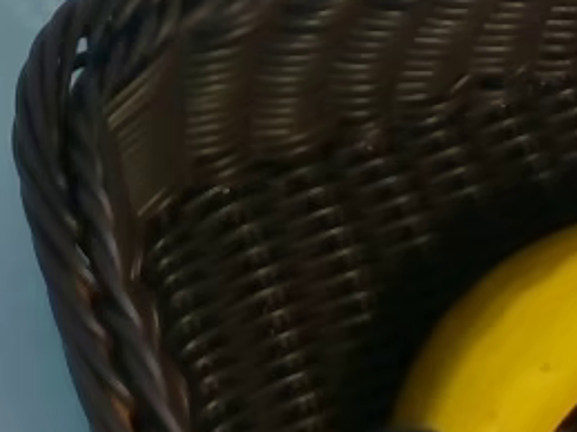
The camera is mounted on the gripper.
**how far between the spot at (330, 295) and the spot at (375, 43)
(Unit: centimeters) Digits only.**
4.1

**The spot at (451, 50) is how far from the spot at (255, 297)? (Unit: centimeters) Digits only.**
4.9

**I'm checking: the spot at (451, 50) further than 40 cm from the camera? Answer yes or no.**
No

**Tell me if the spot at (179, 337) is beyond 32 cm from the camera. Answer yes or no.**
No

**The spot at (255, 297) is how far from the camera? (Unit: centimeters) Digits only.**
18.1

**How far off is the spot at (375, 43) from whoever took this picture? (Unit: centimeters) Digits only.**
16.8

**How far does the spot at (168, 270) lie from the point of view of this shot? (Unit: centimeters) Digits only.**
17.7

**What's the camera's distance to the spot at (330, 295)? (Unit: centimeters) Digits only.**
18.4

